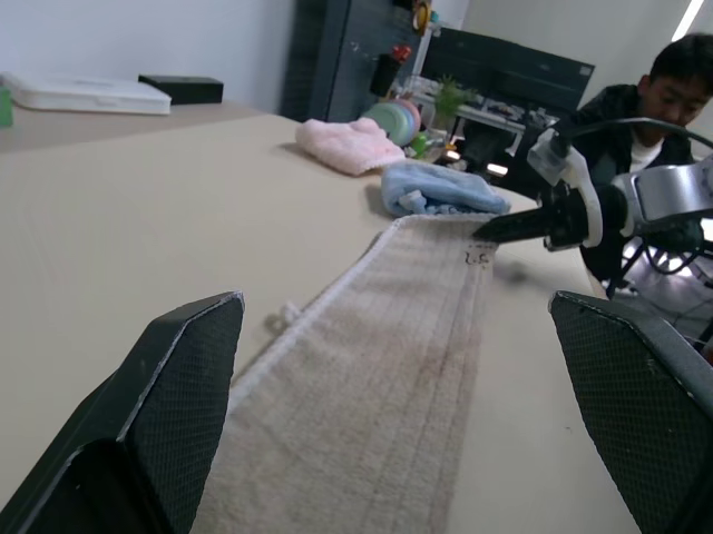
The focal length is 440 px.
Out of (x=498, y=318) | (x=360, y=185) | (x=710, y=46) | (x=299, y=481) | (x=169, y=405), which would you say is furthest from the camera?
(x=710, y=46)

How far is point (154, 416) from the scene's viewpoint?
0.202ft

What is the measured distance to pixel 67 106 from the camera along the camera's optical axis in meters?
0.56

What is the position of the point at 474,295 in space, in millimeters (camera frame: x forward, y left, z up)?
(381, -102, -23)

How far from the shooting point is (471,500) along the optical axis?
0.20 m

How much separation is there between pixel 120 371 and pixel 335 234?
36.6cm

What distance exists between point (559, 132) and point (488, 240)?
0.13m

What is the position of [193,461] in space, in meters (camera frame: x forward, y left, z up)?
(0.072, 0.027, -0.032)

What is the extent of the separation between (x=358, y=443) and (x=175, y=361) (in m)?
0.16

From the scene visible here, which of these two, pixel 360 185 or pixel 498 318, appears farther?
pixel 360 185

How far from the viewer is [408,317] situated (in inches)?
12.62

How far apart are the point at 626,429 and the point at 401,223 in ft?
1.36

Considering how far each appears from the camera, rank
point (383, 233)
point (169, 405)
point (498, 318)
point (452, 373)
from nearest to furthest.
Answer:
1. point (169, 405)
2. point (452, 373)
3. point (498, 318)
4. point (383, 233)

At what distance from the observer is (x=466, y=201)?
513 mm

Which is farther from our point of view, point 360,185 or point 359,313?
point 360,185

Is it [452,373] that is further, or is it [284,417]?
[452,373]

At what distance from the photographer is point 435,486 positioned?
0.20 metres

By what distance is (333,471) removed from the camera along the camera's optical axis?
0.618ft

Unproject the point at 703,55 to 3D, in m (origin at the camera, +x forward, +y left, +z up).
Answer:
(0.992, -0.796, 0.494)

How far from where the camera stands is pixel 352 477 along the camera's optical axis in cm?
18.9

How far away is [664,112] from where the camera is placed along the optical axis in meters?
1.08

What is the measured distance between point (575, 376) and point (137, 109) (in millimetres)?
699

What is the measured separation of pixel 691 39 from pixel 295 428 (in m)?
1.31
